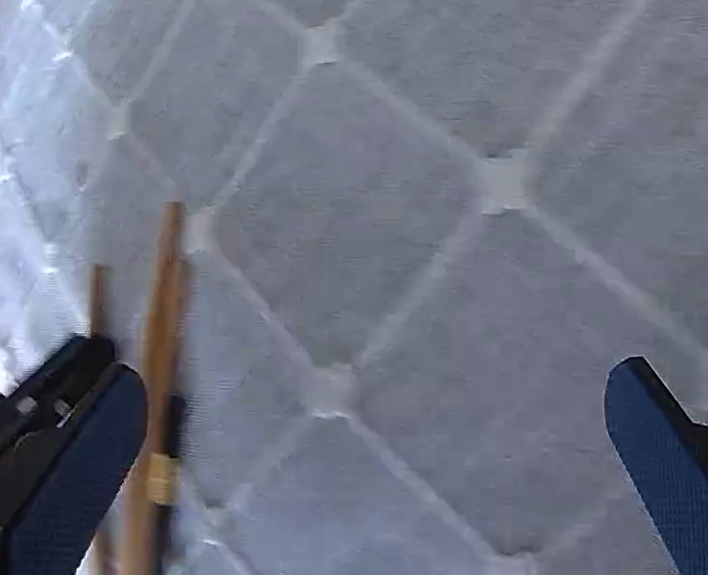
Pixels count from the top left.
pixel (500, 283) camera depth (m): 0.14
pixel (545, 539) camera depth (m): 0.13
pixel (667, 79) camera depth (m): 0.12
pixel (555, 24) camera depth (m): 0.13
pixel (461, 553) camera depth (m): 0.15
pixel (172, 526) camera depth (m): 0.20
